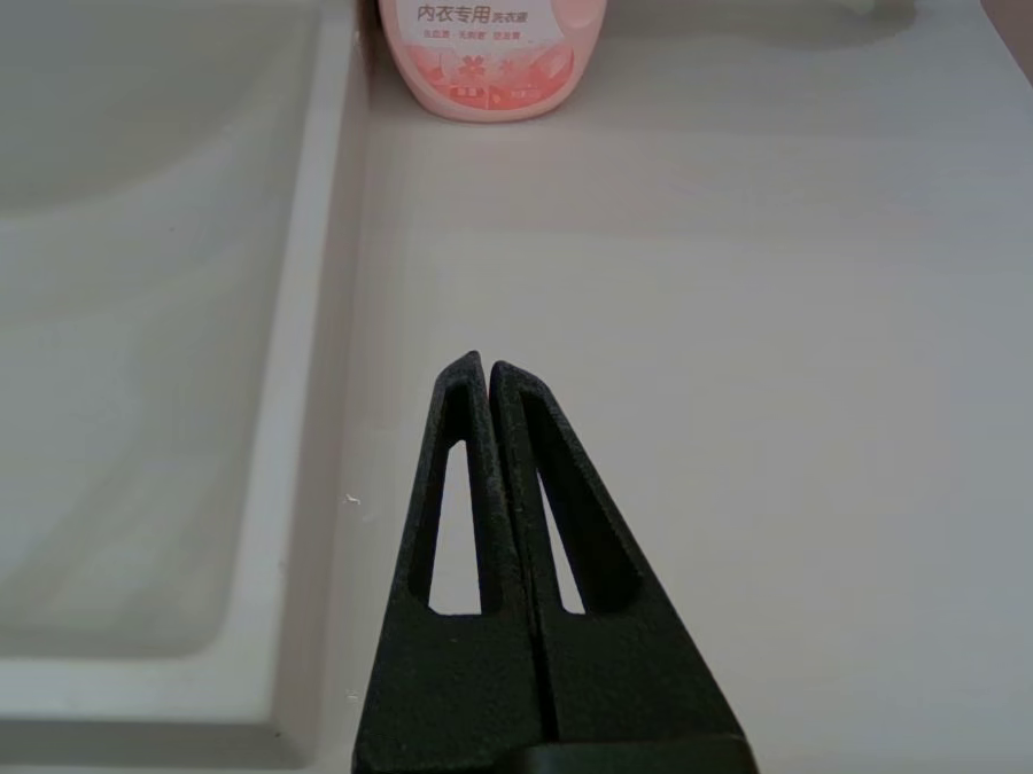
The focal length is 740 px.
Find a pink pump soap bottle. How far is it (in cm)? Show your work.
Pixel: (494, 57)
Edge pixels: (395, 61), (588, 61)
Span in the image = 588 - 395 = 193 px
Real span ≈ 9.5 cm
Depth = focal length × real span / span in the image = 740 × 9.5 / 193 = 36.4 cm
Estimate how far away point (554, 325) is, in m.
0.322
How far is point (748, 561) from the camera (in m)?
0.269
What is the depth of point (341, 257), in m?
0.309
